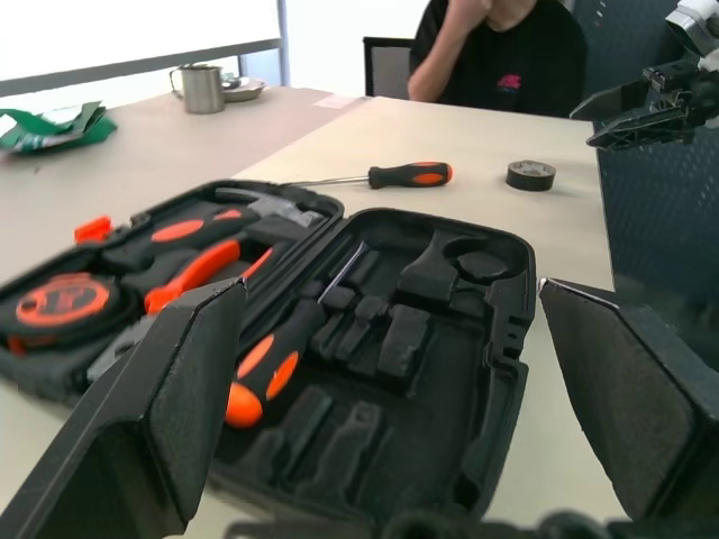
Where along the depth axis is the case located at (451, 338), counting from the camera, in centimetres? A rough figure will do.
Around 25 centimeters
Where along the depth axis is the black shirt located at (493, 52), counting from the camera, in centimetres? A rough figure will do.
Around 89 centimeters
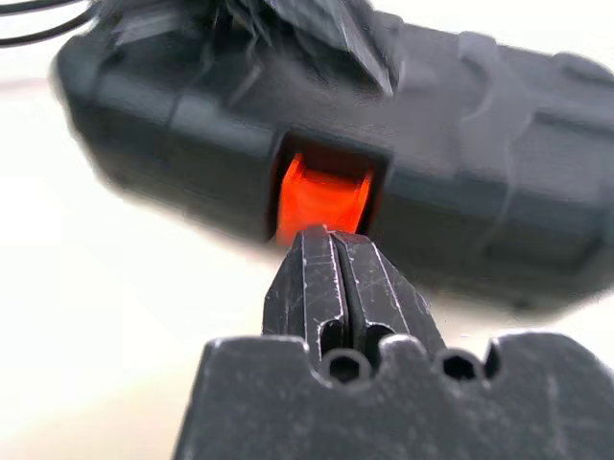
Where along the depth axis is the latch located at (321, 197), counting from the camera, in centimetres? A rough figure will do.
Around 11 centimeters
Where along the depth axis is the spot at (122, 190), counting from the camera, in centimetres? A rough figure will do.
Around 16 centimeters
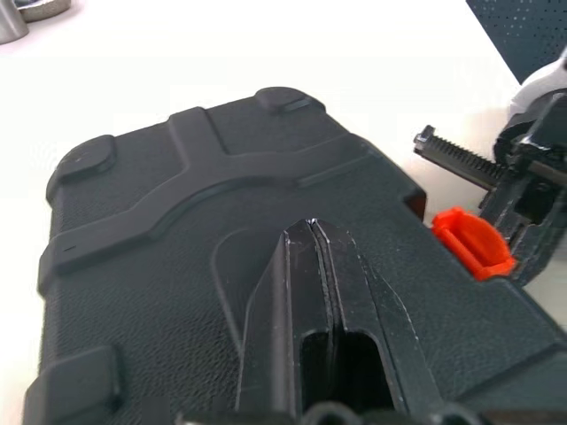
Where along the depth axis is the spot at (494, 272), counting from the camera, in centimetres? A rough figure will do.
Around 10 centimeters
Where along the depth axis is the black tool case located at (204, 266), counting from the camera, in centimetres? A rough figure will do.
Around 10 centimeters
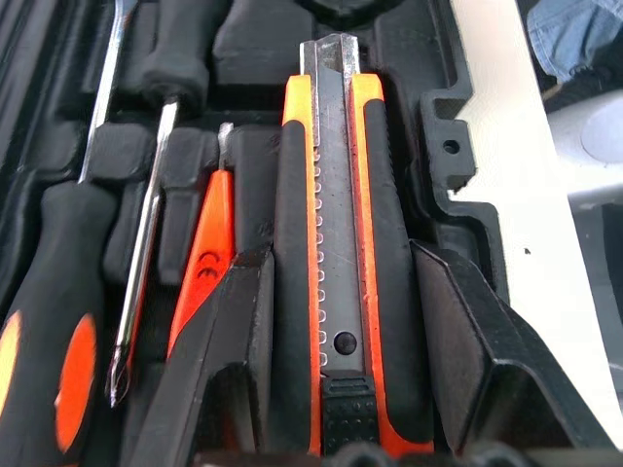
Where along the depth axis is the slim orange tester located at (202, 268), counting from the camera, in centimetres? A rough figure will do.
Around 10 centimeters
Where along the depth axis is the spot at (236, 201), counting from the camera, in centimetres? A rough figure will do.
Around 11 centimeters
